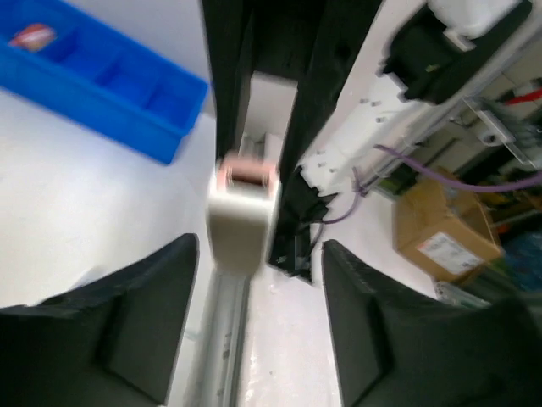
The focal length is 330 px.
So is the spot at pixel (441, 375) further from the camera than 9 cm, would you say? no
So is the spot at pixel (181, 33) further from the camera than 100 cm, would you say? no
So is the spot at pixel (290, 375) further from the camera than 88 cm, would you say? no
